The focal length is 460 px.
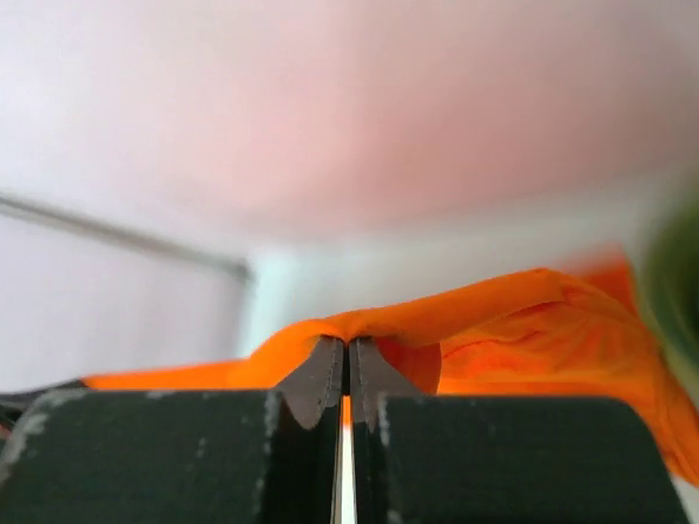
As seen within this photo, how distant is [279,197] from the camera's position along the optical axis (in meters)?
0.605

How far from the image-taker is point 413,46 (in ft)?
0.969

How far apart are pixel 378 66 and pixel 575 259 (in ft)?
0.998

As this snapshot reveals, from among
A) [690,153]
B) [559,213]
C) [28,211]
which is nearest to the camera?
[690,153]

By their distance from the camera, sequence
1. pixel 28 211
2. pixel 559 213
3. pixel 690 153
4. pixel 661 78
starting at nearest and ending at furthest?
pixel 661 78 → pixel 690 153 → pixel 559 213 → pixel 28 211

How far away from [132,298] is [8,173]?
29.5 cm

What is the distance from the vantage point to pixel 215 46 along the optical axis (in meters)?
0.321

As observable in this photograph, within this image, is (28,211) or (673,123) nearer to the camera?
(673,123)

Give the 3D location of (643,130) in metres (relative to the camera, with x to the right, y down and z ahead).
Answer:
(0.230, -0.103, 0.356)

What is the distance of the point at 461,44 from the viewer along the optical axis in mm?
287

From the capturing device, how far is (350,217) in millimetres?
641

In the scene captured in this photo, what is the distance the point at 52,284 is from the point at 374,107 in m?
0.668

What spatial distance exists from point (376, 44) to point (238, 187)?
0.336 metres

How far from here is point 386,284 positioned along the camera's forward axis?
2.210 ft

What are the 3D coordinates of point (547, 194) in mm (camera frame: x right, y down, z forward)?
(213, -72, 493)

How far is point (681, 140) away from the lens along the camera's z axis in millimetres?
363

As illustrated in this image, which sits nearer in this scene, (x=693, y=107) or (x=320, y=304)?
(x=693, y=107)

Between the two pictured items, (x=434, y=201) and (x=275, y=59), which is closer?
(x=275, y=59)

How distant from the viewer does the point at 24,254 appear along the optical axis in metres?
0.738

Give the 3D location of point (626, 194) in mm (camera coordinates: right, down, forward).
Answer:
(282, -68, 463)

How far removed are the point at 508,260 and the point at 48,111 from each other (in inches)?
20.38

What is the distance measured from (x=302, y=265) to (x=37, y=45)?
21.16 inches

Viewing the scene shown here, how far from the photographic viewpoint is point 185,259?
92.5 cm
